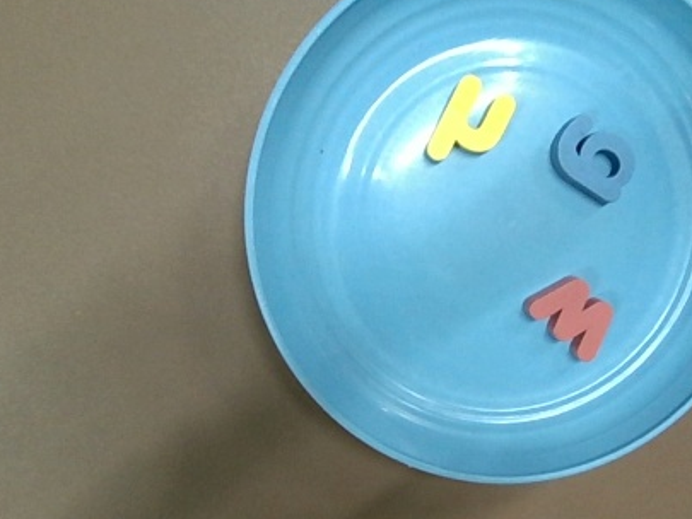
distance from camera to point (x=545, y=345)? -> 10.1 in
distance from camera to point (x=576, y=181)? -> 9.6 in
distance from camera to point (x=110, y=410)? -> 10.3 in
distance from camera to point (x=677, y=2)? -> 8.9 in
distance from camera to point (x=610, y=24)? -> 9.4 in
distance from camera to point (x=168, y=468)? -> 10.4 in
